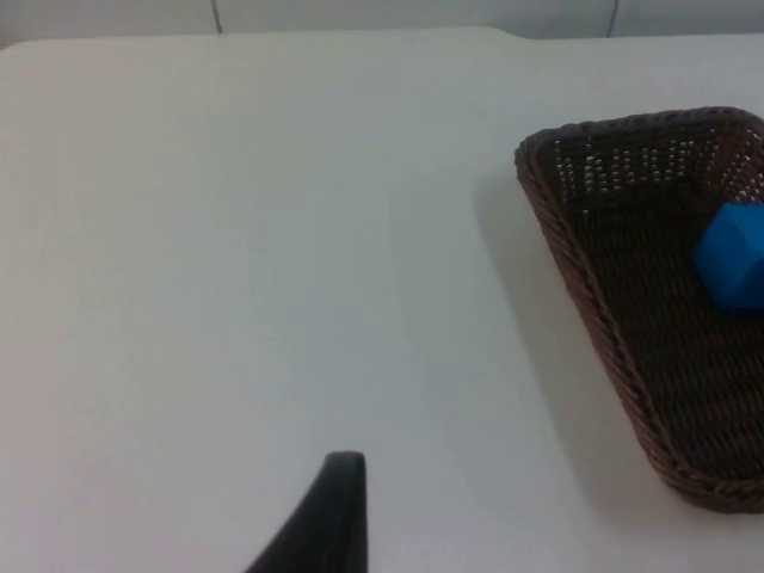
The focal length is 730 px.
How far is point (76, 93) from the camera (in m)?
0.664
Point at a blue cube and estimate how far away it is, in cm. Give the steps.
Location: (734, 256)
Endpoints: (728, 203), (728, 310)
Span in pixels = 310 - 203 = 107 px
Physical span ≈ 7.0 cm
Depth = focal length * physical span / span in pixels = 730 * 7.0 / 107 = 47.8 cm
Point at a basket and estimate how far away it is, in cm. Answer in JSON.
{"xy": [573, 264], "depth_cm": 44.8}
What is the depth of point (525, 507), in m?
0.414
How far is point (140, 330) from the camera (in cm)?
49.1
